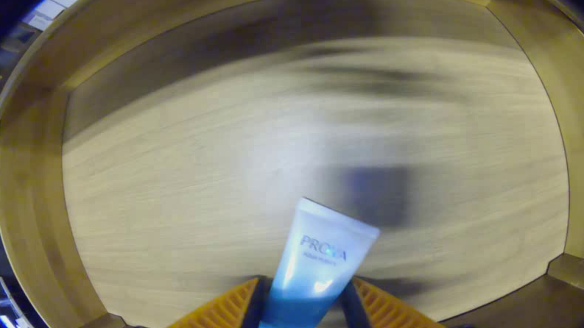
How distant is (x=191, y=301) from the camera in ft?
0.431

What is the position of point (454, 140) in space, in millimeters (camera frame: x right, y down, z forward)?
(100, -20, 123)

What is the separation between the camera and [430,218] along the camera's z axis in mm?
119

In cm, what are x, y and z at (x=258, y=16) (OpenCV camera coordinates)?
(-2.9, -13.7, 15.1)

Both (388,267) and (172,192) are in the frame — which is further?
(172,192)

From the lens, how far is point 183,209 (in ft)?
0.455

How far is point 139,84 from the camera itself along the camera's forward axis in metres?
0.158

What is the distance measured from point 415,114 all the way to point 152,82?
0.632 feet

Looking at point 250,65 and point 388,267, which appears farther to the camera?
point 250,65

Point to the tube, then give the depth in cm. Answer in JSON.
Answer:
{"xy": [312, 274], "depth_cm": 11.6}

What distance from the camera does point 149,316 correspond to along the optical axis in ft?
0.442

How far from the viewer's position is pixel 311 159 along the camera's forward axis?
0.434 ft

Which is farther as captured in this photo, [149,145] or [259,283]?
[149,145]

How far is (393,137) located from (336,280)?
10.0cm

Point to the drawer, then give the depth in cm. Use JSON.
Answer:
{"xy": [301, 142], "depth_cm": 13.4}

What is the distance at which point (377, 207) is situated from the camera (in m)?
0.125

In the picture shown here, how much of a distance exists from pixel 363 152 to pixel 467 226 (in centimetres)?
8.8

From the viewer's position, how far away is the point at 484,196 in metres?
0.115

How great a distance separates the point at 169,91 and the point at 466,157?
21.0 centimetres
